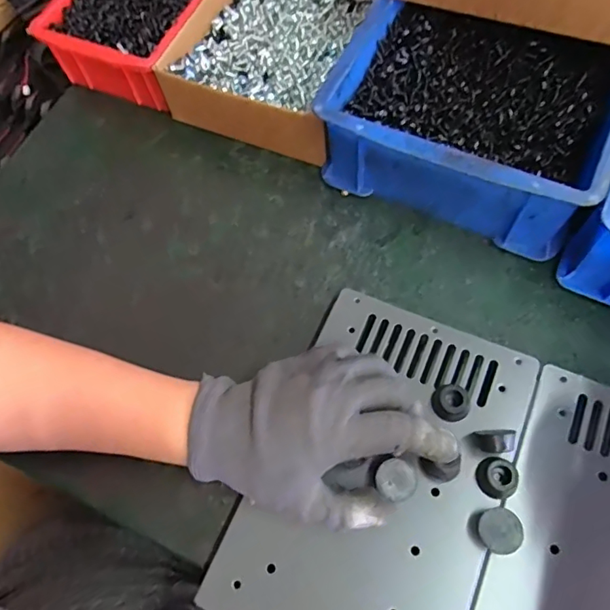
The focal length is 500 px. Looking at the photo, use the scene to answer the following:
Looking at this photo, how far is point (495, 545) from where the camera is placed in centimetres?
28.4

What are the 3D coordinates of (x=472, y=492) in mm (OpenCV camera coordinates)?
(105, 117, 308)

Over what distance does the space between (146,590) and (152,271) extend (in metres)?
0.250

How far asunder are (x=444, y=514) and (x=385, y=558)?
45 millimetres

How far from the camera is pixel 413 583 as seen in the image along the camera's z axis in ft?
0.953

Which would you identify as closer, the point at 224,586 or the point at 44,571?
the point at 224,586

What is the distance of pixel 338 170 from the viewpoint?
0.415 meters

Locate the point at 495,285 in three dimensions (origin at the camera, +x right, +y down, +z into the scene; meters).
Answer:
(0.146, -0.015, 0.383)

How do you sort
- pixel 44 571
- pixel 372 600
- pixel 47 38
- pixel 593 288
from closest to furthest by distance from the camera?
pixel 372 600
pixel 593 288
pixel 44 571
pixel 47 38

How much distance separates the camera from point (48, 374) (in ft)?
0.965

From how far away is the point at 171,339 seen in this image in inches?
15.27

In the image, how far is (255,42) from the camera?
468 mm

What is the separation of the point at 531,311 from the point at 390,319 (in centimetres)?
10.9

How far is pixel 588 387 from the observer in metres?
0.332

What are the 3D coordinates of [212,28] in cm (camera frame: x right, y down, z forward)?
(-8.4, -25.1, 46.3)

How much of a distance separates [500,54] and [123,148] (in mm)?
338

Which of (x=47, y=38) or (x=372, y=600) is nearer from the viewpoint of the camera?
(x=372, y=600)

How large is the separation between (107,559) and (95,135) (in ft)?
1.240

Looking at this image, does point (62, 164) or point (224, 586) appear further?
point (62, 164)

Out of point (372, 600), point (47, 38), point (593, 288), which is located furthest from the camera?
point (47, 38)

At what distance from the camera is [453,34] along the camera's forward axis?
425mm

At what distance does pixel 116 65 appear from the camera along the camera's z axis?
43.6 cm

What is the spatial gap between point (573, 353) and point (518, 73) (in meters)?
0.230
